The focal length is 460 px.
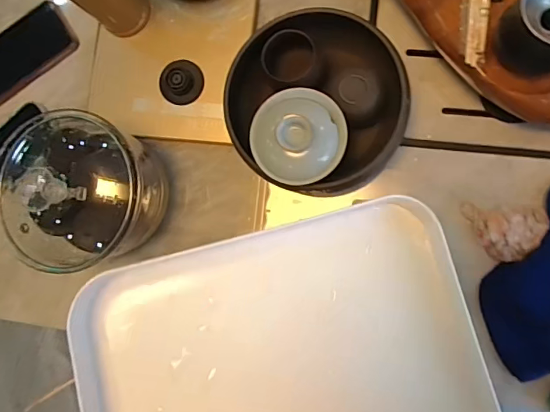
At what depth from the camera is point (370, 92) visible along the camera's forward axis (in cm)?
45.5

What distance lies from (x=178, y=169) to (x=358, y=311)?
10.42 inches

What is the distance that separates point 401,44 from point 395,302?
288 millimetres

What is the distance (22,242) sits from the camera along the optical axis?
0.492 m

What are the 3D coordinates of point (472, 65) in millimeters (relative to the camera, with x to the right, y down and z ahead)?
(187, -133, 419)

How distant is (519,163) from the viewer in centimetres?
48.6

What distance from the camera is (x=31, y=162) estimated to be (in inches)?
19.25

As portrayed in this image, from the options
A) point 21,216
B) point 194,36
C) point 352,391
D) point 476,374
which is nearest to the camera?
point 476,374

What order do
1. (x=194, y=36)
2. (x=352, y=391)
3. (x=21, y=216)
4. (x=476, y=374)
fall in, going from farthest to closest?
(x=194, y=36) → (x=21, y=216) → (x=352, y=391) → (x=476, y=374)

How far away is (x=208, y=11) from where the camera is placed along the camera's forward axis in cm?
53.8

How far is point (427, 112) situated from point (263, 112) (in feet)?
0.639

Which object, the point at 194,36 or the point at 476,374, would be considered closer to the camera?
the point at 476,374

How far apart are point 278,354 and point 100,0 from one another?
16.16 inches

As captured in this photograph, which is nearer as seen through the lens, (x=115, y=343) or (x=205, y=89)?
(x=115, y=343)

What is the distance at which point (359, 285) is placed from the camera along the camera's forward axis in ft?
1.469

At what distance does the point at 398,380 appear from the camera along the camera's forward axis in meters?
0.430

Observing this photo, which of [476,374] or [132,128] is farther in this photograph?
[132,128]

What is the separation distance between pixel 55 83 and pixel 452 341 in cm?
54.0

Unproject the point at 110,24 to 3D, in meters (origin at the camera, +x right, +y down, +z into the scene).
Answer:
(-0.189, -0.211, 0.527)

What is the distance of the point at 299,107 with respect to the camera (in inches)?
17.90

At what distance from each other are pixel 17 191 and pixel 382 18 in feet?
1.444

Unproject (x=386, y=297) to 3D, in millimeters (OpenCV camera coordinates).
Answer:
(106, 85, 439)

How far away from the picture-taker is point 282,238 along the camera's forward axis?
17.95 inches
